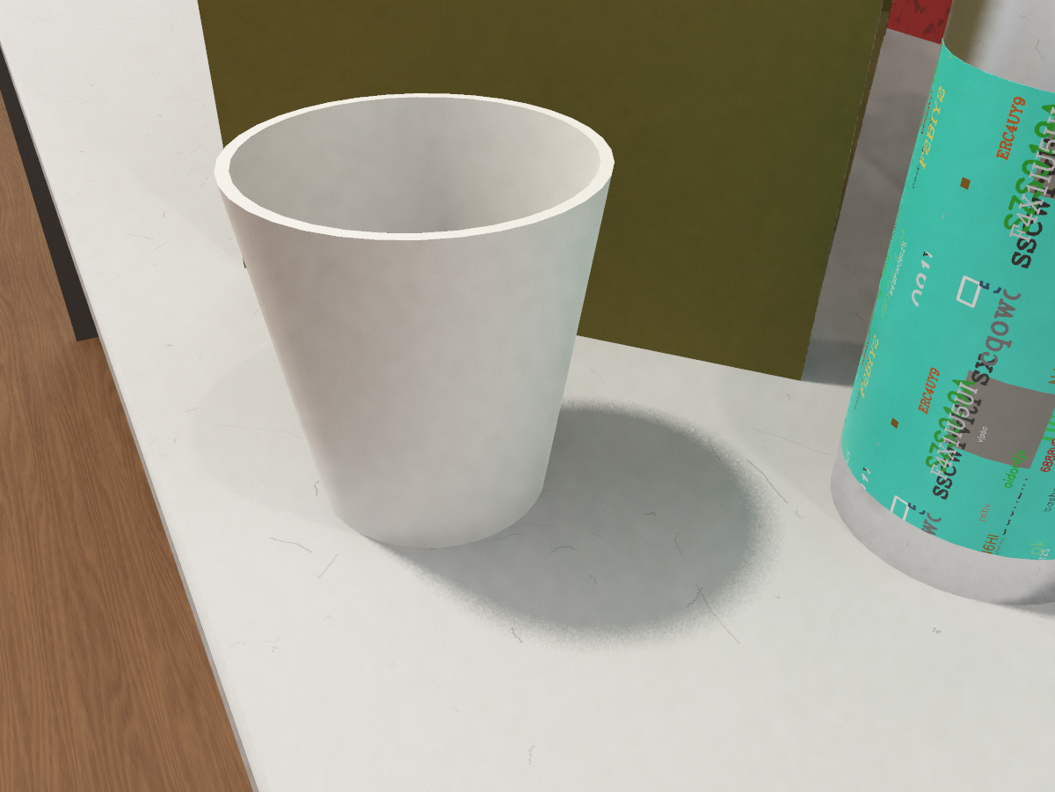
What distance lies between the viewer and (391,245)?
0.175 meters

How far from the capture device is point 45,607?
1.215 m

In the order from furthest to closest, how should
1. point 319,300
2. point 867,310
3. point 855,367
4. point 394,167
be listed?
point 867,310
point 855,367
point 394,167
point 319,300

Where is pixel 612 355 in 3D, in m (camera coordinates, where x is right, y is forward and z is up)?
(0.028, 0.313, 0.014)

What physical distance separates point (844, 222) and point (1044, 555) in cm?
21.7

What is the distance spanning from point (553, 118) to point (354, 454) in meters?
0.095

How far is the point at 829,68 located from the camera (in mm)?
249

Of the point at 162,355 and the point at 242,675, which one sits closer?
the point at 242,675

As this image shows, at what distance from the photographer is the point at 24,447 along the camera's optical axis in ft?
4.869

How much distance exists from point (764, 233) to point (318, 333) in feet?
0.477

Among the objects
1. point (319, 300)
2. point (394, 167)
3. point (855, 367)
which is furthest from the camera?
point (855, 367)

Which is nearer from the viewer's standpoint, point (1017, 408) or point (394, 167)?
point (1017, 408)

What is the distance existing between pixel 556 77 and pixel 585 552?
0.138 meters

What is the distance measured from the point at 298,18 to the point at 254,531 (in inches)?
6.39

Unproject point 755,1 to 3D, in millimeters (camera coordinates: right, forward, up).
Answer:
(60, 246, 103)

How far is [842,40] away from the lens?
0.801 ft

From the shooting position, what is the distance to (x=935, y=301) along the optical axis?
20.0cm

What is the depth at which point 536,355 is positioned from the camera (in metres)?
0.208

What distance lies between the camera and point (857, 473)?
0.779 feet

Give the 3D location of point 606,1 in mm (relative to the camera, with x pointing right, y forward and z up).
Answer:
(22, 260, 109)

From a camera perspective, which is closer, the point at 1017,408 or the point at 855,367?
the point at 1017,408

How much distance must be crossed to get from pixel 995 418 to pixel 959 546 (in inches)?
1.42

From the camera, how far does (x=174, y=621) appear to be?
3.932ft
